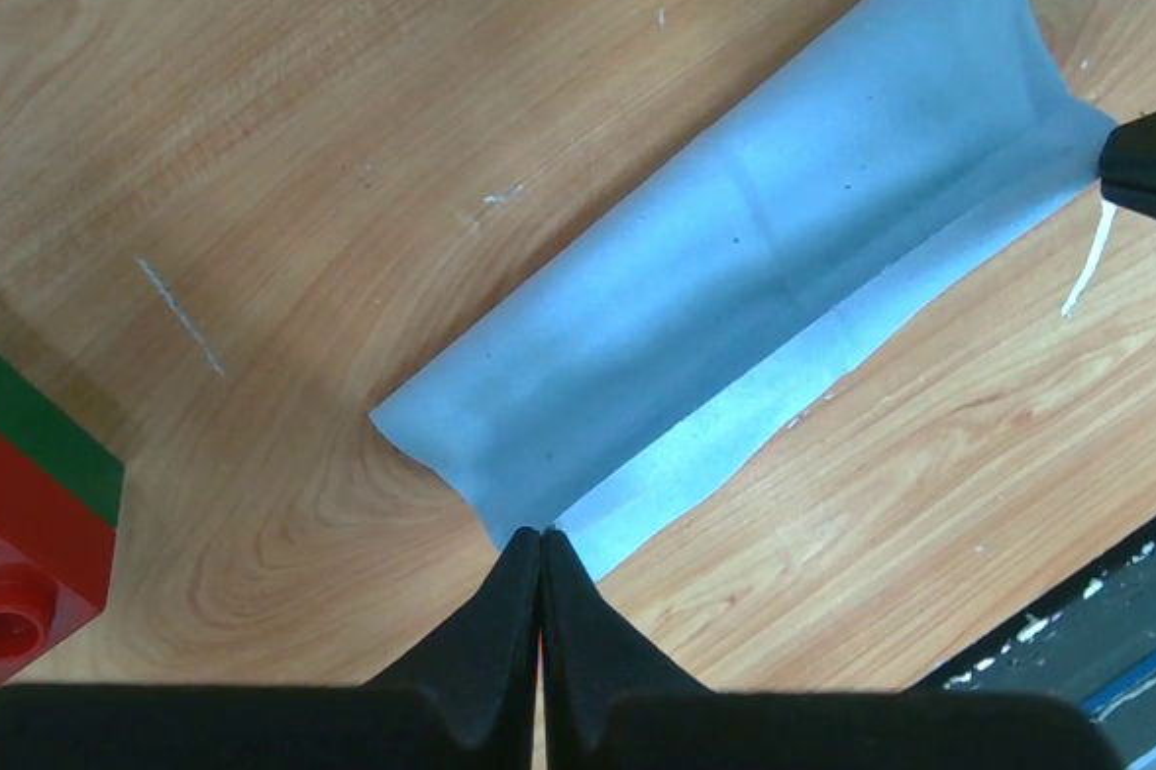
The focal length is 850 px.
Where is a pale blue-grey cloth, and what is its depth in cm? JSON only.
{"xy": [913, 142], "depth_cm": 14.8}
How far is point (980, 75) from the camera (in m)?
0.145
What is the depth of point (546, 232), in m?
0.148
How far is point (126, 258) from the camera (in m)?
0.128
